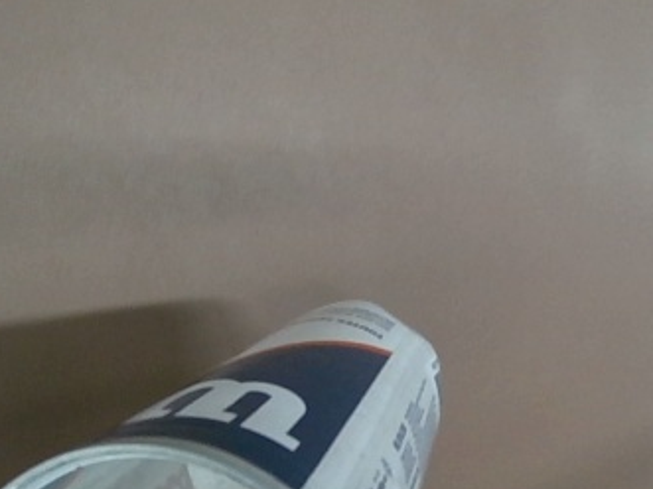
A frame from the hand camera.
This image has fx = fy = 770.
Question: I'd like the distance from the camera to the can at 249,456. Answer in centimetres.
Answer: 13.4cm

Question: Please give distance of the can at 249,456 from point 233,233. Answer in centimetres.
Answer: 23.8cm

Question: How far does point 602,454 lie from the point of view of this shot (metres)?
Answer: 0.557m

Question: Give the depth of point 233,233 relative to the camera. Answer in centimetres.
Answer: 36.7cm

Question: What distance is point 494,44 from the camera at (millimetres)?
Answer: 458mm

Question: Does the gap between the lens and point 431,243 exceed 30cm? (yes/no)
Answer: Yes

